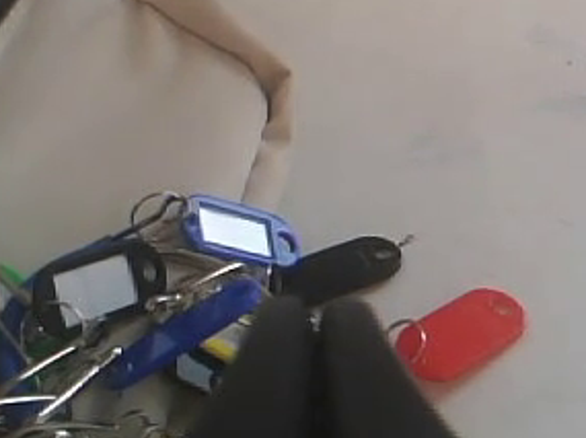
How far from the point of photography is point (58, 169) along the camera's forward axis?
12.77 inches

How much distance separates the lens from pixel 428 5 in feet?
1.550

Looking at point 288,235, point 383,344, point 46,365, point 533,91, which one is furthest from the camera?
point 533,91

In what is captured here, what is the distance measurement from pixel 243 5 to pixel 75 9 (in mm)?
183

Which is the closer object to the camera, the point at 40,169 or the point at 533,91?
the point at 40,169

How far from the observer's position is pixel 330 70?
1.427 feet

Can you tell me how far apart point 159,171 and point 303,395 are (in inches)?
10.25

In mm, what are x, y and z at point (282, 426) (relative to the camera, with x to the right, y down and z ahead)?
(-1, 18, 91)

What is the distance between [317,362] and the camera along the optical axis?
0.102 m

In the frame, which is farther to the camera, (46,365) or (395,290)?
(395,290)

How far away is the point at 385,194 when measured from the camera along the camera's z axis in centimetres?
37.5

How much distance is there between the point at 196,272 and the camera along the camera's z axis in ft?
0.977

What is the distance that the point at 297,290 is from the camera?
0.332 m

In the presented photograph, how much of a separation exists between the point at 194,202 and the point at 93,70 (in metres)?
0.070

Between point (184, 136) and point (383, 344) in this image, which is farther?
point (184, 136)

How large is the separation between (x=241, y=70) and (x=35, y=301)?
14.9cm

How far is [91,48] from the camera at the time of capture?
33.9 cm

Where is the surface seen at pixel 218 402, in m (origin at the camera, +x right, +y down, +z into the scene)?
(-0.007, 0.016, 0.095)

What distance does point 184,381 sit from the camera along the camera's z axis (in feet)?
0.941

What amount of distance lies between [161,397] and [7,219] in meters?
0.070

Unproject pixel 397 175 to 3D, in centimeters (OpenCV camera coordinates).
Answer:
(4.0, -1.6, 38.2)

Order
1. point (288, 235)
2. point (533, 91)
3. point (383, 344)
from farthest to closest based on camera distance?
point (533, 91)
point (288, 235)
point (383, 344)

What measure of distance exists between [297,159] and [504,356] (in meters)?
0.117
